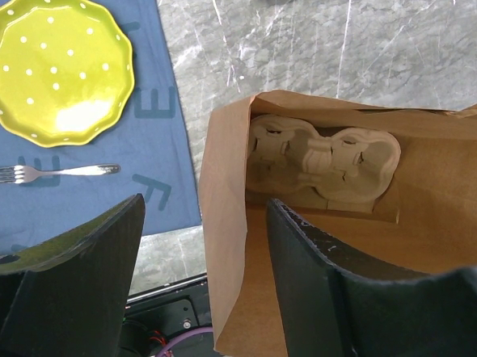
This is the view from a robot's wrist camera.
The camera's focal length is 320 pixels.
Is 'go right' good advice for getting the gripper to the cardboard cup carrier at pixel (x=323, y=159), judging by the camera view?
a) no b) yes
b
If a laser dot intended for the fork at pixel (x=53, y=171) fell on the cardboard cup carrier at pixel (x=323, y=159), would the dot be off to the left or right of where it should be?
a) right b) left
a
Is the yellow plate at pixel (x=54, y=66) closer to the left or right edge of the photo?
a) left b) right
a
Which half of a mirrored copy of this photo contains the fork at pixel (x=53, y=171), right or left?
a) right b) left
a
